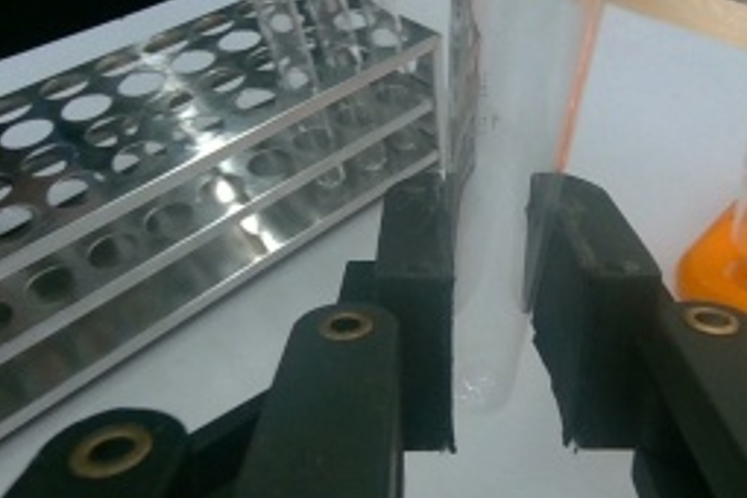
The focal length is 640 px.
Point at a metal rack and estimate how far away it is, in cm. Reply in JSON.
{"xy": [42, 227], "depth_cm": 20.2}
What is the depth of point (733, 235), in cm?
19.9
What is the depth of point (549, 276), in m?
0.09
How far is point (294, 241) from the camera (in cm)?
27.9
